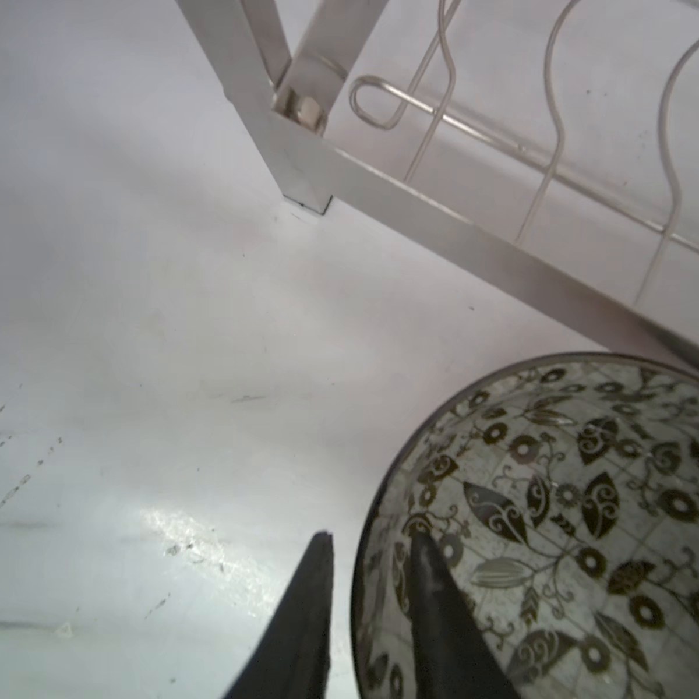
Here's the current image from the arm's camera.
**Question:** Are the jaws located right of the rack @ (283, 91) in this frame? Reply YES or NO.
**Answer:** YES

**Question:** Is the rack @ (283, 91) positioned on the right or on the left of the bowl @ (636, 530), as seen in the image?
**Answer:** Left

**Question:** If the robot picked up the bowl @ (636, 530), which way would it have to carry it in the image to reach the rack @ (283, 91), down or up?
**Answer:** Up

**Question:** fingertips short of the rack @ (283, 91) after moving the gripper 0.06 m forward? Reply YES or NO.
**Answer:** NO

